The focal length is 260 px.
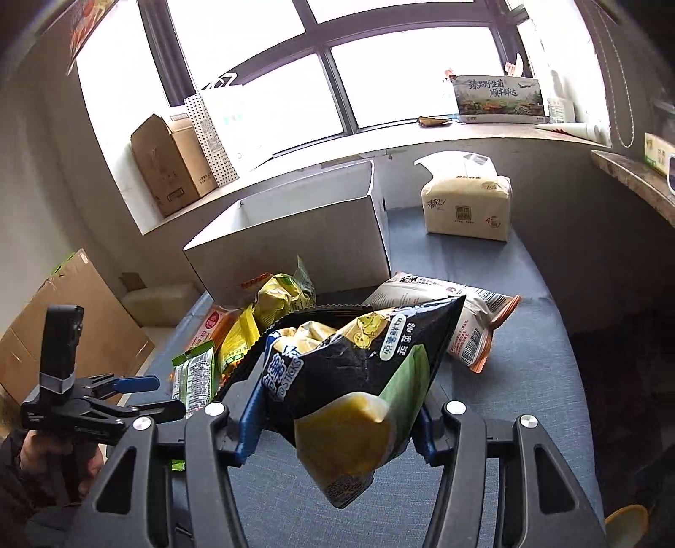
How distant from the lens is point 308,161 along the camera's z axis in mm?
586

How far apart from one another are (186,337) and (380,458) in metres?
0.403

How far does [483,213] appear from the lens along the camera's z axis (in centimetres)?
31.0

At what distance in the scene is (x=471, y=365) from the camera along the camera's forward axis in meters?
0.165

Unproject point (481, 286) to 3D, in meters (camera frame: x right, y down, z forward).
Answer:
(0.175, -0.006, 0.271)

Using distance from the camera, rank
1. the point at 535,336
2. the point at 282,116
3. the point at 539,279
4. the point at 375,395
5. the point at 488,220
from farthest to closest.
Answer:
1. the point at 282,116
2. the point at 488,220
3. the point at 539,279
4. the point at 535,336
5. the point at 375,395

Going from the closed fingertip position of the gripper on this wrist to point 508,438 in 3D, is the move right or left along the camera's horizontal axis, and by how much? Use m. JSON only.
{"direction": "right", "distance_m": 0.056}

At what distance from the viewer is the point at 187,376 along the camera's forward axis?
9.89 inches

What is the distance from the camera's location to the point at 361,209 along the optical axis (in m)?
0.270

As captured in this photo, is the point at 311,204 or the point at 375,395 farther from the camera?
the point at 311,204

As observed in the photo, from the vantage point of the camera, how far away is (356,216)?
0.277m

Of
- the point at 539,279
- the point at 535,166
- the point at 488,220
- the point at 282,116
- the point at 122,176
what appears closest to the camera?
the point at 539,279

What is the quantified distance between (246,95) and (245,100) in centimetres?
3.8

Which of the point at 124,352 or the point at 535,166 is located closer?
the point at 535,166

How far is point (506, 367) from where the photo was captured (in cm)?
18.6

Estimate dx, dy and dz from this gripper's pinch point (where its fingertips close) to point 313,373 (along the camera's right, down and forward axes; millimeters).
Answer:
(-7, -10, -49)

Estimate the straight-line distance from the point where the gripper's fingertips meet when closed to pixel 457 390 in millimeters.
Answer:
130

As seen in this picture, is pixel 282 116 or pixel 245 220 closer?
pixel 245 220

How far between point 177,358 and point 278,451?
0.605 feet

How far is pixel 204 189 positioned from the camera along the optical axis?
81.3 cm

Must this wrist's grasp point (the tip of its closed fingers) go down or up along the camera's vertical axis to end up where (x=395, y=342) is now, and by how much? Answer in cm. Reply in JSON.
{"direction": "up", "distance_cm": 2.1}

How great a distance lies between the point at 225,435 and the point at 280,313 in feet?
0.555

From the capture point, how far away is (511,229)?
336 mm

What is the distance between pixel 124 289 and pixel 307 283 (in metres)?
1.399

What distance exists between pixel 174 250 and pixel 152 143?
42.4 cm

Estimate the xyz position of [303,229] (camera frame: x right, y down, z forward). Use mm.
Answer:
(-33, -73, 296)

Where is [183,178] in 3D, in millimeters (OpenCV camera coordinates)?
(-534, -406, 755)
